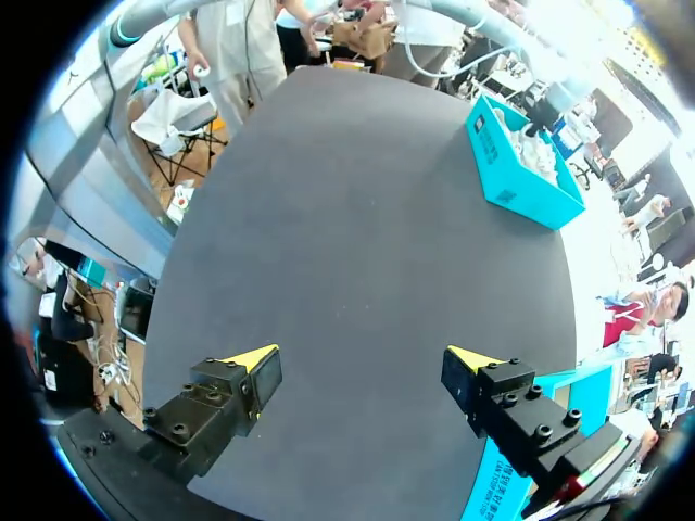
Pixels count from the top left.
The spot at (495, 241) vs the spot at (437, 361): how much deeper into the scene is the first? 11 cm
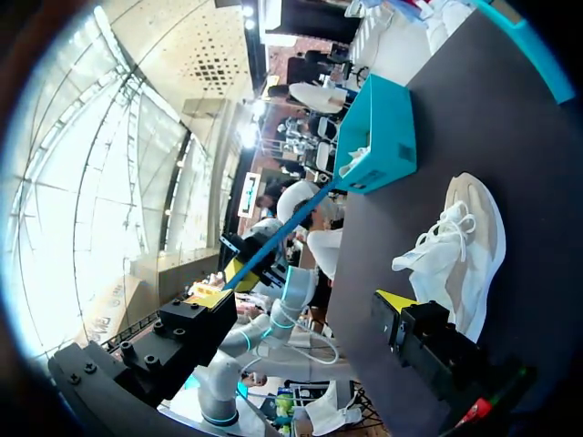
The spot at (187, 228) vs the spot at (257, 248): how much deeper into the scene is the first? 526 cm
